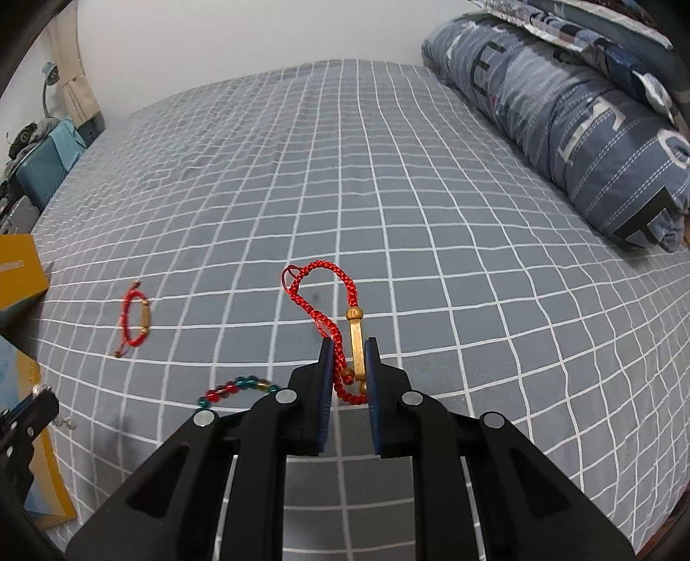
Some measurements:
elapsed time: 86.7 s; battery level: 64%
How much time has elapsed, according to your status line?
86.7 s
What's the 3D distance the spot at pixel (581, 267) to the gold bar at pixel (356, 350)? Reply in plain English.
About 31.0 centimeters apart.
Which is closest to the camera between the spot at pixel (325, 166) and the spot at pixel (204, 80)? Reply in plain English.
The nearer one is the spot at pixel (325, 166).
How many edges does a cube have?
12 edges
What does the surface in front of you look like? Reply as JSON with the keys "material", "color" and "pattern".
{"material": "fabric", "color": "grey", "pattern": "white grid lines"}
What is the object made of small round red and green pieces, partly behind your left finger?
A beaded bracelet
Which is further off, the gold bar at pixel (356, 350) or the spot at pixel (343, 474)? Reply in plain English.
I'd go with the spot at pixel (343, 474).
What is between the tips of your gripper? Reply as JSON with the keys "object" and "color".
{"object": "braided cord bracelet with a metal bar", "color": "red and gold"}
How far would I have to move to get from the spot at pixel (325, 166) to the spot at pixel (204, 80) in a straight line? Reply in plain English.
Around 83.3 centimeters.
